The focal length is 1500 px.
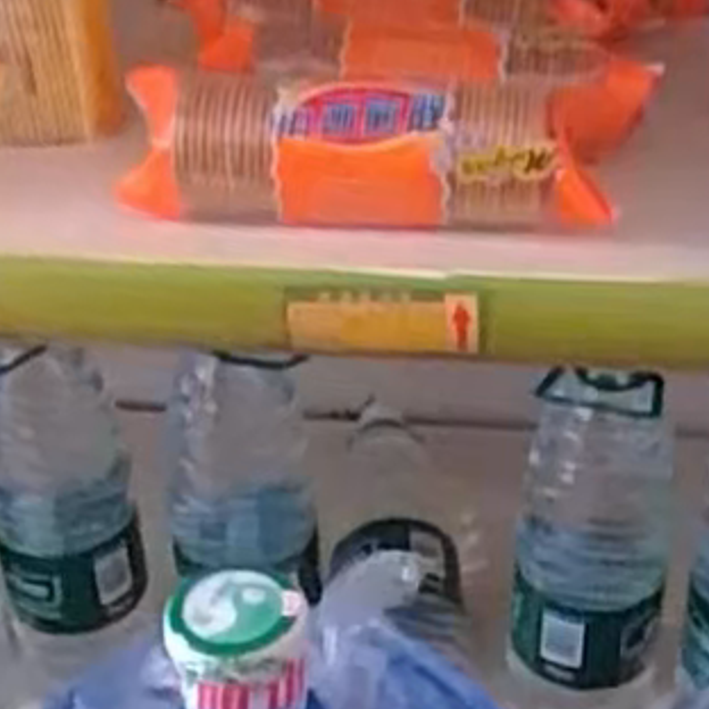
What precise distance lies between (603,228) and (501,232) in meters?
0.049

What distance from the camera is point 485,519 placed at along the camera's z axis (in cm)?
111.2

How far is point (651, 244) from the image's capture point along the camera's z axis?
0.722m

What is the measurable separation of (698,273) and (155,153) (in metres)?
0.261

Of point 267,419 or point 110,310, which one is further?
point 267,419

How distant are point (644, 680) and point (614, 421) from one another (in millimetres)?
162

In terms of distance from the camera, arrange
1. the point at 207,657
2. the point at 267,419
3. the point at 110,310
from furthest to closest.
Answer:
the point at 267,419, the point at 110,310, the point at 207,657

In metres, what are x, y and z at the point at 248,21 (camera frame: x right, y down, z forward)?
(-0.055, -0.173, 0.793)

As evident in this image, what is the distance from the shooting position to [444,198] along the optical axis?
71.2 centimetres

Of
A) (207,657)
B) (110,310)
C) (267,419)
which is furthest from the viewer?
(267,419)

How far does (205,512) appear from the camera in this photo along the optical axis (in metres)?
0.899

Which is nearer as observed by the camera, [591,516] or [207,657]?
[207,657]

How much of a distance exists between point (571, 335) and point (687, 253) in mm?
69

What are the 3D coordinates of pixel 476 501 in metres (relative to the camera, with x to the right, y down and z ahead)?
(0.090, 0.108, 1.101)

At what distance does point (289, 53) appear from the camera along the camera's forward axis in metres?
0.763

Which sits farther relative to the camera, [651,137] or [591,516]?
[591,516]

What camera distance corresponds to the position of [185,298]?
71.0 cm

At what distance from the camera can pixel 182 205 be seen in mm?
734

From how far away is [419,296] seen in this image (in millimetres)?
708

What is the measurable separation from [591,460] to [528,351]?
15.3 centimetres

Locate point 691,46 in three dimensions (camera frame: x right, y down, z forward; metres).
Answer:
(0.189, -0.172, 0.849)

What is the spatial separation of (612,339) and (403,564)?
148 mm

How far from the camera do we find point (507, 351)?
72.0 cm
